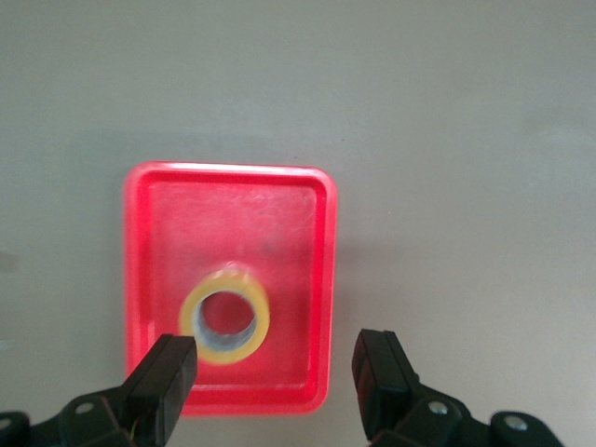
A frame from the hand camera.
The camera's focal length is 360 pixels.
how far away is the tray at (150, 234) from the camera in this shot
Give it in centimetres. 47.2cm
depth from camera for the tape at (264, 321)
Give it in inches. 18.2in
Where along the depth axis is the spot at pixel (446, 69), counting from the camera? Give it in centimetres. 48.4cm
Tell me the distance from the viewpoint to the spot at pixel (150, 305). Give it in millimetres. 480mm
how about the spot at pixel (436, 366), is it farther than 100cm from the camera nope
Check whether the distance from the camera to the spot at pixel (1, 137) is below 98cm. yep
